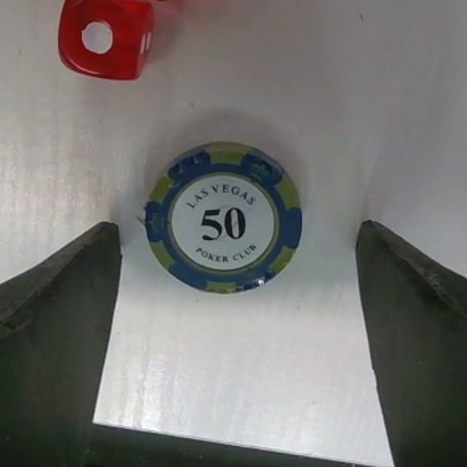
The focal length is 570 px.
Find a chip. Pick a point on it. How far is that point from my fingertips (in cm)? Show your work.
Where the fingertips would meet: pixel (238, 231), depth ≈ 14.9 cm
Chip: pixel (222, 222), depth ≈ 14.7 cm
Forward = object depth - fingertip depth = 14.7 - 14.9 = -0.2 cm
Right of the fingertips ≈ -0.4 cm
Down from the fingertips ≈ -0.2 cm
Distance = √(forward² + right² + down²) = √((-0.2)² + (-0.4)² + (-0.2)²) = 0.5 cm
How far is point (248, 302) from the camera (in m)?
0.160
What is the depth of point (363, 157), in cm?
14.7
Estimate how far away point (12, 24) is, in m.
0.137
